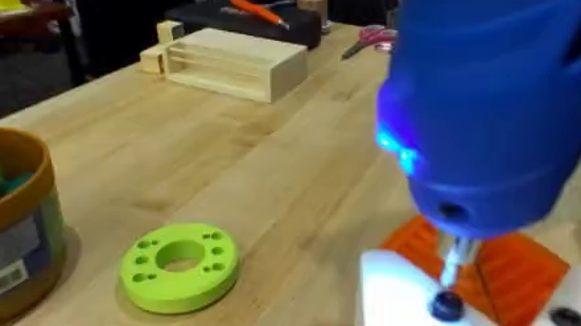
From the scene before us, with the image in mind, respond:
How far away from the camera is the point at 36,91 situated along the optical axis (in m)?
2.891

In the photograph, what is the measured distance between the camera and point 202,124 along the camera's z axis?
62.6 centimetres

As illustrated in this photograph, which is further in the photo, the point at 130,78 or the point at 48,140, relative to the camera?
the point at 130,78

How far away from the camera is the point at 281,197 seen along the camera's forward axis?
48.7 centimetres

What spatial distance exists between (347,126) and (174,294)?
34.6 centimetres

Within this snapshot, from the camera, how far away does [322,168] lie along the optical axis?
534 millimetres

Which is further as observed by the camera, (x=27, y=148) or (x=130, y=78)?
(x=130, y=78)

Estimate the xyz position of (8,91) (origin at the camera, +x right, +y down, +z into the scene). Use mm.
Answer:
(-1570, -395, 2888)

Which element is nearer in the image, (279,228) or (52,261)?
(52,261)

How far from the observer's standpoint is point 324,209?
468mm

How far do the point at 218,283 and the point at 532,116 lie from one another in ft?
0.971

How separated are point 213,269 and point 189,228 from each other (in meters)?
0.054

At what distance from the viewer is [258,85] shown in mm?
682

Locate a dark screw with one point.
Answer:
(446, 306)

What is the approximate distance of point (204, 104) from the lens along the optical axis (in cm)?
67.7

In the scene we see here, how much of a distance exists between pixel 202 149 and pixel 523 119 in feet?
1.605

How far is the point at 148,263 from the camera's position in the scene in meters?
0.378

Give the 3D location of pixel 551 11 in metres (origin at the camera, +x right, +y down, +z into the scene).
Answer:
(0.053, -0.031, 0.094)
